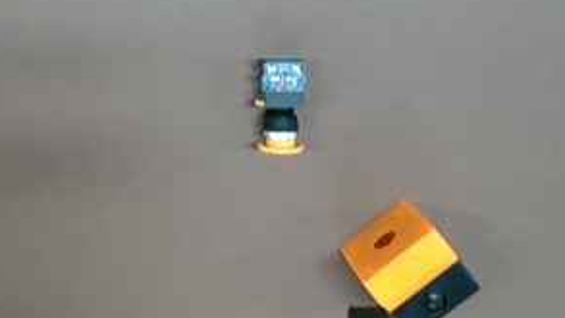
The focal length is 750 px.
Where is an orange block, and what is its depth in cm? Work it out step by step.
Location: (398, 251)
Edges: (362, 283), (433, 227)
Span in pixels = √((433 − 362)² + (283 − 227)²) = 90 px
Actual span ≈ 7.1 cm
Depth = focal length × actual span / span in pixels = 750 × 7.1 / 90 = 59.2 cm
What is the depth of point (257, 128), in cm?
63.6
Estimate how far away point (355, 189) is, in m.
0.645
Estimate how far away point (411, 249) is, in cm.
58.1
